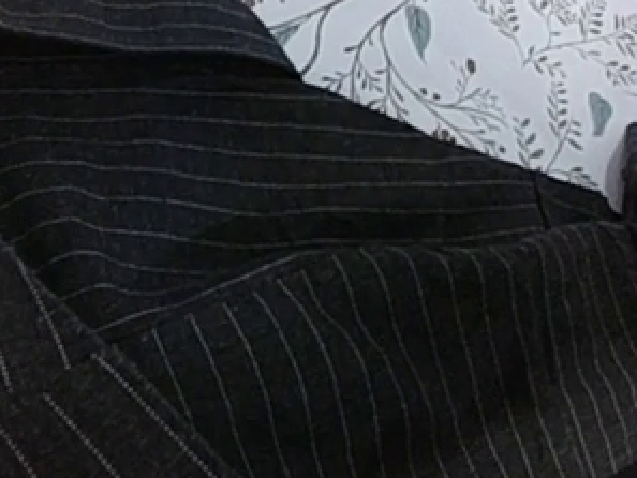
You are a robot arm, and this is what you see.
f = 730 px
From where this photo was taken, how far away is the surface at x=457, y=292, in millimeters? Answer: Roughly 250 mm.
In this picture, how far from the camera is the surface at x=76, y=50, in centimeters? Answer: Roughly 23.6 cm.
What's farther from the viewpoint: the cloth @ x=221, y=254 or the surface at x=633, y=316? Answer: The surface at x=633, y=316.
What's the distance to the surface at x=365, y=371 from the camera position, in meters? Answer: Roughly 0.230 m.
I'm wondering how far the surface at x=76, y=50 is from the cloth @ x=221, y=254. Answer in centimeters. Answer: Roughly 8.6 cm.
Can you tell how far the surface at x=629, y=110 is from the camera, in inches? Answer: Roughly 15.3 in.
